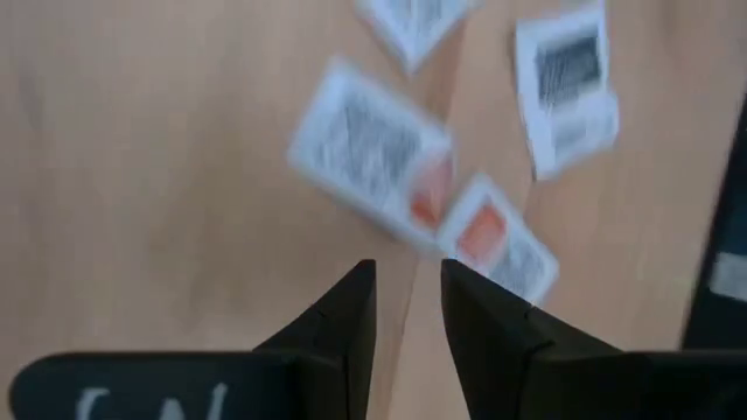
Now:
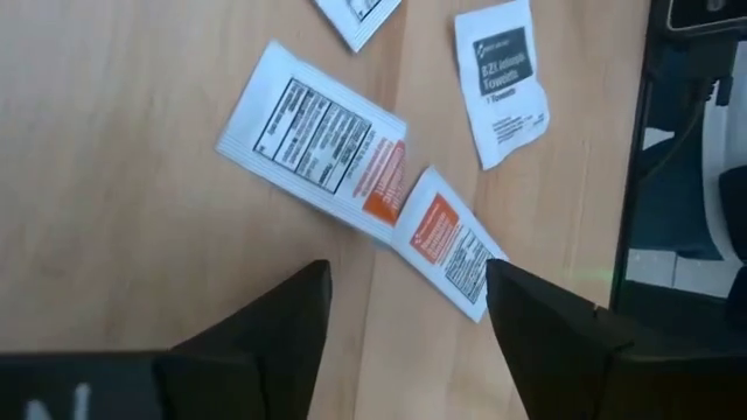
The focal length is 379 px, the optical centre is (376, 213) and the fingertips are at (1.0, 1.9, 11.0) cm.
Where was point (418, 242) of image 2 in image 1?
[462, 244]
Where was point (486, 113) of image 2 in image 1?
[544, 120]
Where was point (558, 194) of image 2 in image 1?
[627, 200]
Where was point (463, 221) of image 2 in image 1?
[511, 227]
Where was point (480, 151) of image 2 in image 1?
[535, 157]
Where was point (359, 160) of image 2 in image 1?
[405, 170]
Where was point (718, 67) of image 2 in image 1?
out of view
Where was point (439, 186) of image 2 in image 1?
[487, 192]
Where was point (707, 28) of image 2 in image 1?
out of view
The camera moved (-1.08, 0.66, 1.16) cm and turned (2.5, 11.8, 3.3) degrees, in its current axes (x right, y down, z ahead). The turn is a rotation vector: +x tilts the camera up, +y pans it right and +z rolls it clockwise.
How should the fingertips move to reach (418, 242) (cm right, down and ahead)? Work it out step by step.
Match in image 1: (462, 244)
Lens distortion: small
With the camera's turn undone = (462, 244) rotated by (-2.5, -11.8, -3.3) degrees = (385, 257)
Shift in x = 385 - 418 = -33 px
Pixels from centre = 385 - 376 = 9 px
Depth = (focal length × move right - pixels from centre × move ahead) / shift = (379 × (-1.08) - 9 × 1.16) / (-33) = (-409.32 - 10.44) / (-33) = -419.76 / (-33) = 12.7 cm
Right of the camera = (x - centre x) × depth / focal length = (418 - 376) × 12.7 / 379 = 1.4 cm
Down from the camera = (y - centre y) × depth / focal length = (242 - 213) × 12.7 / 379 = 1.0 cm
From the fingertips = (right, down, depth) - fingertips = (1.4, 1.0, 12.7) - (1.0, 1.9, 11.0) = (0.4, -0.9, 1.7) cm
Is that point where the fingertips would close? no
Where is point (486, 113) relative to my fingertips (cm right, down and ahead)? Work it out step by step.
Match in image 1: (544, 120)
Lens distortion: small
With the camera's turn undone = (544, 120) rotated by (-2.5, -11.8, -3.3) degrees = (452, 136)
Shift in x = 452 - 486 = -34 px
Pixels from centre = 452 - 376 = 76 px
Depth = (focal length × move right - pixels from centre × move ahead) / shift = (379 × (-1.08) - 76 × 1.16) / (-34) = (-409.32 - 88.16) / (-34) = -497.48 / (-34) = 14.6 cm
Right of the camera = (x - centre x) × depth / focal length = (486 - 376) × 14.6 / 379 = 4.2 cm
Down from the camera = (y - centre y) × depth / focal length = (113 - 213) × 14.6 / 379 = -3.9 cm
From the fingertips = (right, down, depth) - fingertips = (4.2, -3.9, 14.6) - (1.0, 1.9, 11.0) = (3.2, -5.8, 3.6) cm
Is that point where the fingertips would close? no
